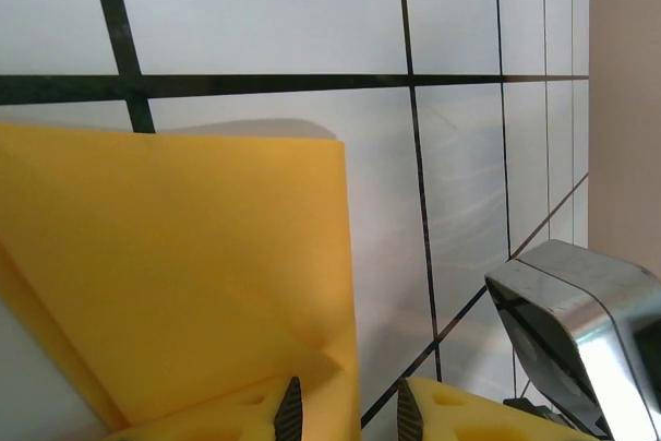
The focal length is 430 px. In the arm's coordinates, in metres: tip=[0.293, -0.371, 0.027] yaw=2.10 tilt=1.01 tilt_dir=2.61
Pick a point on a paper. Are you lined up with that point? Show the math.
Paper: pixel (181, 260)
Going straight down, the gripper lands at: (295, 381)
Offset right in the picture ≈ -0.030 m
Offset up in the picture ≈ 0.030 m
Picture right, in the arm's axes = (cos(yaw), sin(yaw)) = (cos(2.10), sin(2.10)) = (-0.505, 0.863)
Picture up, in the arm's axes = (-sin(yaw), cos(yaw)) = (-0.863, -0.505)
Move = offset right × picture right + offset up × picture up = -0.030 × (-0.505, 0.863) + 0.030 × (-0.863, -0.505) = (-0.011, -0.041) m
Target = tip + move = (0.293, -0.371) + (-0.011, -0.041) = (0.282, -0.412) m
Length of the move = √((-0.011)² + (-0.041)²) = 0.042 m
Lined up (within 0.02 m)? 0.042 ≥ 0.02, so no
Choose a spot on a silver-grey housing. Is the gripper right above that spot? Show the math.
Silver-grey housing: pixel (586, 324)
Going straight down, the gripper lands at: (295, 381)
Offset right in the picture ≈ 0.024 m
Offset up in the picture ≈ 0.017 m
Picture right, in the arm's axes = (cos(yaw), sin(yaw)) = (cos(2.10), sin(2.10)) = (-0.505, 0.863)
Picture up, in the arm's axes = (-sin(yaw), cos(yaw)) = (-0.863, -0.505)
Move = offset right × picture right + offset up × picture up = 0.024 × (-0.505, 0.863) + 0.017 × (-0.863, -0.505) = (-0.027, 0.012) m
Target = tip + move = (0.293, -0.371) + (-0.027, 0.012) = (0.266, -0.359) m
Length of the move = √((-0.027)² + 0.012²) = 0.030 m
Lined up (within 0.02 m)? 0.030 ≥ 0.02, so no
